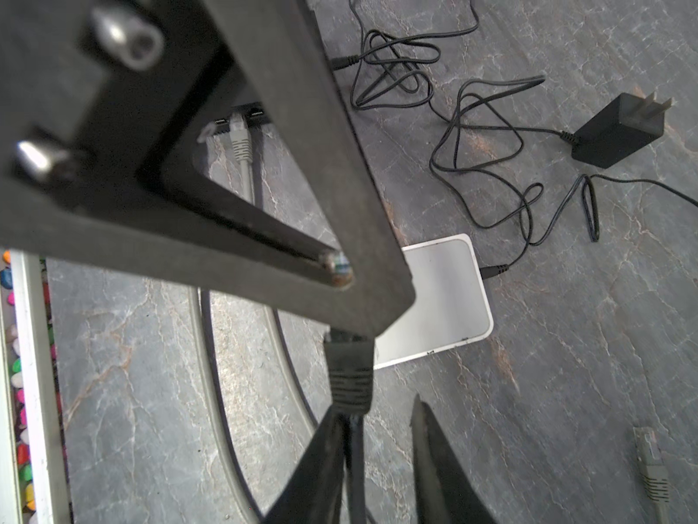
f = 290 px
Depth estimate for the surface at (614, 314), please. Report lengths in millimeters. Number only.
213
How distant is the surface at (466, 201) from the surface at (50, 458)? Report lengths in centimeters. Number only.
32.9
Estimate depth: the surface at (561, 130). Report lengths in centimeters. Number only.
24.0
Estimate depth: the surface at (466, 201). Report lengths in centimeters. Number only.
23.1
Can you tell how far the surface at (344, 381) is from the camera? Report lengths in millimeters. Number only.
78
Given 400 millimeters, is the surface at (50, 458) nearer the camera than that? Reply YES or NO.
YES.
